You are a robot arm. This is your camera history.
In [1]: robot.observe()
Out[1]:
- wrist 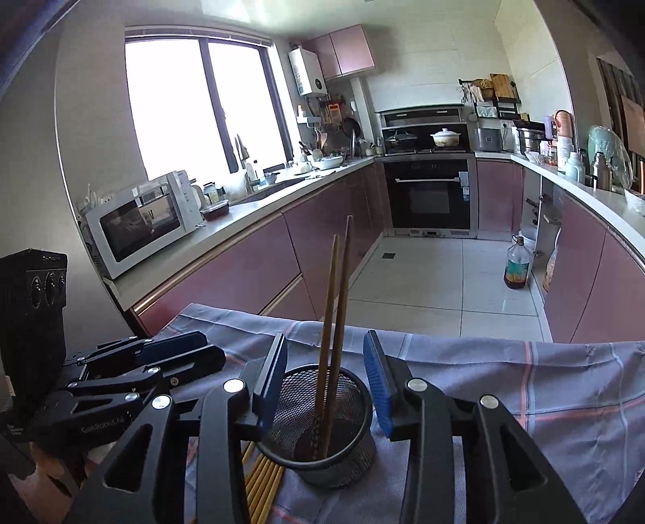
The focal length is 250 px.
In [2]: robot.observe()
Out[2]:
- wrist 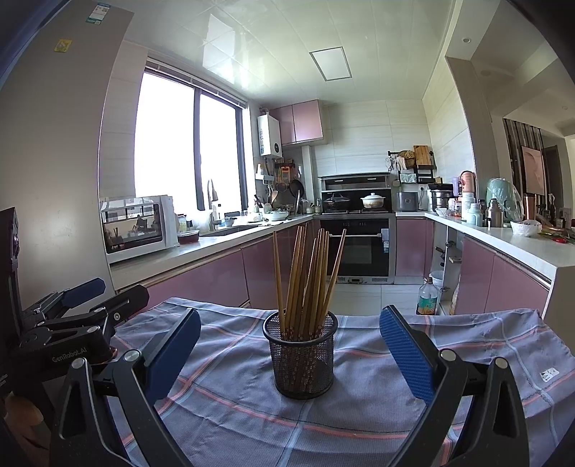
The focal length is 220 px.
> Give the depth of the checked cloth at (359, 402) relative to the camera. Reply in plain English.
From where the picture was taken, the checked cloth at (359, 402) is about 0.21 metres away.
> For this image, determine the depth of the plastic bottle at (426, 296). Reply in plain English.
The z-distance from the camera to the plastic bottle at (426, 296) is 1.47 metres.
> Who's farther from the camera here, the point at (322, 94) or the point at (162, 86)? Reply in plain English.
Of the point at (322, 94) and the point at (162, 86), the camera is farther from the point at (322, 94).
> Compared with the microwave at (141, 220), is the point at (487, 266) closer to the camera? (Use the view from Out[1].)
no
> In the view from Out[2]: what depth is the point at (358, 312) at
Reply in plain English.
The z-distance from the camera to the point at (358, 312) is 1.81 metres.
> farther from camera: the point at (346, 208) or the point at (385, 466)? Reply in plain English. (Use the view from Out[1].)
Looking at the point at (346, 208) and the point at (385, 466), the one further back is the point at (346, 208).
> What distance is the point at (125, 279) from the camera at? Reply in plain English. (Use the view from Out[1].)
The camera sees the point at (125, 279) at a depth of 0.58 metres.
